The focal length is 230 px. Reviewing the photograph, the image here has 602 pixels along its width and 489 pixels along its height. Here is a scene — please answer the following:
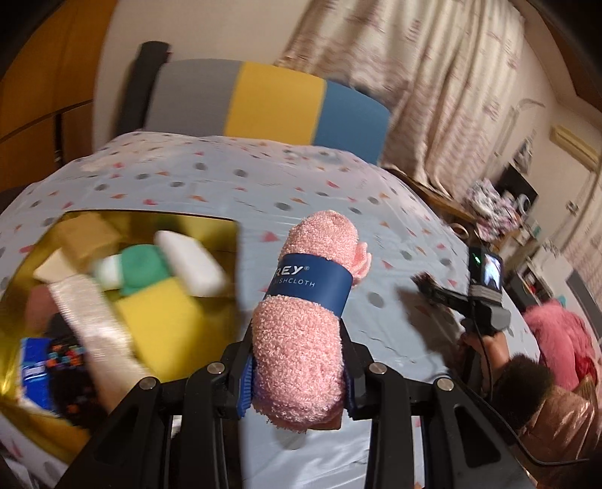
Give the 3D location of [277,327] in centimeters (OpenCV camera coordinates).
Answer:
(-0.8, 2.7, 9.3)

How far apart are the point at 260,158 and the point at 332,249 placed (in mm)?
627

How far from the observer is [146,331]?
0.148 m

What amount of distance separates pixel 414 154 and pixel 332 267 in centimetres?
131.3

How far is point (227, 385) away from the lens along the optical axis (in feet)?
0.230

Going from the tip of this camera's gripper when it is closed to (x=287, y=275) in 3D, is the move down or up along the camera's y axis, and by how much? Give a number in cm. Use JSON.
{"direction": "up", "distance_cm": 2.8}

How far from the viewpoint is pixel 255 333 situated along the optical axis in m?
0.096

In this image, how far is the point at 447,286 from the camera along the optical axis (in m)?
0.425

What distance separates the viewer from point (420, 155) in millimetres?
1065

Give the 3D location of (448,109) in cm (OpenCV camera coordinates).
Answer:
(87.1, -87.7, 88.5)

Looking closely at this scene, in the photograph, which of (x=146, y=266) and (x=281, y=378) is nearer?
(x=281, y=378)

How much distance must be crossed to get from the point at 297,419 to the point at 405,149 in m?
1.402

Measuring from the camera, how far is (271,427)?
15.7 cm

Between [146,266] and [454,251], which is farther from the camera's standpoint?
[454,251]

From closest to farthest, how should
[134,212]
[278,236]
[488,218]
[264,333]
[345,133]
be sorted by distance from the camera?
[264,333], [134,212], [278,236], [345,133], [488,218]

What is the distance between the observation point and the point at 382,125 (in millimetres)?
966

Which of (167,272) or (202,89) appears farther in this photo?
(202,89)

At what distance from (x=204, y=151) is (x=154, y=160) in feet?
0.477

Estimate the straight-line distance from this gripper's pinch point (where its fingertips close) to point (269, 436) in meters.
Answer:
0.113

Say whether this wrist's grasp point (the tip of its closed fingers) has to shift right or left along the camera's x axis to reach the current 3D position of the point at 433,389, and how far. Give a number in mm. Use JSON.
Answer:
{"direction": "right", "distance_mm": 49}

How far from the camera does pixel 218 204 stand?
384 millimetres

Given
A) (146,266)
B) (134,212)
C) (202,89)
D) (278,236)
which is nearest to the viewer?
(146,266)

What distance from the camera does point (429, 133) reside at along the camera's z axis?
101.0cm

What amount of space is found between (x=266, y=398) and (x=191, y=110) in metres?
1.058

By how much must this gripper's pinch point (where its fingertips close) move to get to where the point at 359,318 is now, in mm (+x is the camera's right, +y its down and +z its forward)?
(81, 37, 152)

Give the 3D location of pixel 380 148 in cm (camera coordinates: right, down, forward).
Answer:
(43.5, -58.5, 102.3)

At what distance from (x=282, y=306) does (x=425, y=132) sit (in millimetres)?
1371
